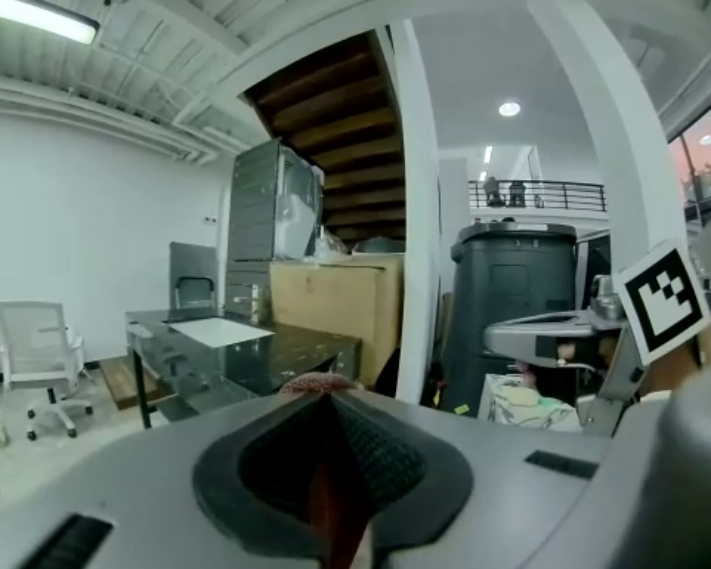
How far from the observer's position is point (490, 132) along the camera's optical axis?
4423mm

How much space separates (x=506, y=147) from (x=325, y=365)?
21.852 feet

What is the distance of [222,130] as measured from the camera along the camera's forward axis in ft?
6.365

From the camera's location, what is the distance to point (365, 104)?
1605mm

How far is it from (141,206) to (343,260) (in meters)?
2.608

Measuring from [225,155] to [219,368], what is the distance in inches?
136.17

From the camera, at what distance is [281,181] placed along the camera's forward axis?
1.320 meters

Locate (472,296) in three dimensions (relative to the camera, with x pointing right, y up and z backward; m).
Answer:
(0.510, -0.053, -0.940)

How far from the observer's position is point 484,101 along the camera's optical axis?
11.918 ft

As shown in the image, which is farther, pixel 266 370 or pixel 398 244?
pixel 398 244

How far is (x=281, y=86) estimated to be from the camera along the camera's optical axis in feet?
4.848

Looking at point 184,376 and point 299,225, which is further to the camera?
point 299,225

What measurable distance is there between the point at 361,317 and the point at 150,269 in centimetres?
265.2

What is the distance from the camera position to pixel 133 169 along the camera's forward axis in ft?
5.235

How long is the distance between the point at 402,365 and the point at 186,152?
3.282m

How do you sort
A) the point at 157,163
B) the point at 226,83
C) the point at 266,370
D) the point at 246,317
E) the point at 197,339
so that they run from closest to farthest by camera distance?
the point at 266,370
the point at 197,339
the point at 246,317
the point at 226,83
the point at 157,163

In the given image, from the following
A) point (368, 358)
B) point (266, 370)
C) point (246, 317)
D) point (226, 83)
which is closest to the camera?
point (266, 370)

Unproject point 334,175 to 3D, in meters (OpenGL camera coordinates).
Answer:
(-0.209, 1.222, -2.322)

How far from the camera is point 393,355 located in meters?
1.003

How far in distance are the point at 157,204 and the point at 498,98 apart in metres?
6.322

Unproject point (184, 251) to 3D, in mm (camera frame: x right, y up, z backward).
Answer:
(-2032, 384, -2180)

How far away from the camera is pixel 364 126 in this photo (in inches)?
67.00
